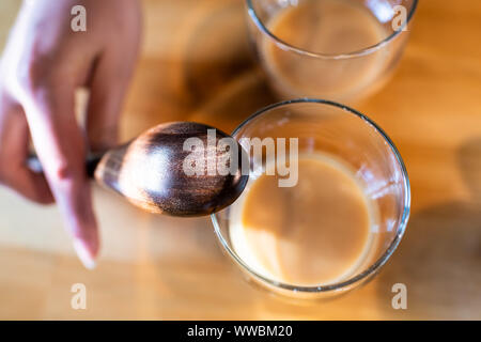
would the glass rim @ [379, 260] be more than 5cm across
yes

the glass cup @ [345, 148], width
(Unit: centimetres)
~8.7cm

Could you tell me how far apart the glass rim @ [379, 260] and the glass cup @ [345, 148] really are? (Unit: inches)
~3.1in

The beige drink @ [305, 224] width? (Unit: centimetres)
~7.0cm

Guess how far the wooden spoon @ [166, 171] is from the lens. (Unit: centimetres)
~29.3cm

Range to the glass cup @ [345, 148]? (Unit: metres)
~0.390m

